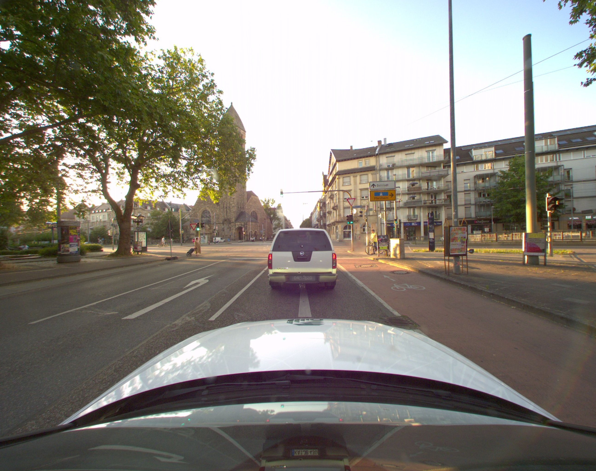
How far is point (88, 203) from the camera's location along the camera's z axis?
23.1m

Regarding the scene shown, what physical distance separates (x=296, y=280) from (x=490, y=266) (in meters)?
7.70

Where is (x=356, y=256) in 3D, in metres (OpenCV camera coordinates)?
(3.68, 1.45, 14.98)

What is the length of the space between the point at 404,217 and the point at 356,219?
9.54m

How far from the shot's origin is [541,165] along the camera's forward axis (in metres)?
40.4

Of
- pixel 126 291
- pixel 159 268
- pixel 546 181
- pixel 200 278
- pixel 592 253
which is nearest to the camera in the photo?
pixel 126 291

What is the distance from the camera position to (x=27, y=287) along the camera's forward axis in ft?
27.5

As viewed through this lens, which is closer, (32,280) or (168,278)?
(168,278)

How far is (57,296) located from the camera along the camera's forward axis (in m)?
6.58

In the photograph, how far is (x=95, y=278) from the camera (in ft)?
32.7

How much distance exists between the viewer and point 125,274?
10900 mm

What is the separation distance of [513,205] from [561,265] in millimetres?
37850

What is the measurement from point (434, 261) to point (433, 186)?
1687 inches

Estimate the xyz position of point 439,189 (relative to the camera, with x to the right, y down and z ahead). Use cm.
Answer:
(2651, -845, 4310)

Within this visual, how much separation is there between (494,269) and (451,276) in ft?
8.03

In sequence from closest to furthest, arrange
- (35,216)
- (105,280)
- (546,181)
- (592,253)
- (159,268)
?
1. (105,280)
2. (159,268)
3. (592,253)
4. (546,181)
5. (35,216)

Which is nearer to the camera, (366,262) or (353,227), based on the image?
(366,262)

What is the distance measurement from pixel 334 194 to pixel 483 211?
3067 cm

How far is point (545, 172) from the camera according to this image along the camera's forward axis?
115ft

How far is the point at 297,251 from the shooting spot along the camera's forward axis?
5.60 m

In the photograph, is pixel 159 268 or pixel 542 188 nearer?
pixel 159 268

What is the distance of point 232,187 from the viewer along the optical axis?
21.2 metres

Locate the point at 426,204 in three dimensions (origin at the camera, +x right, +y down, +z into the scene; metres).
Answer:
(24.46, -5.72, 43.77)
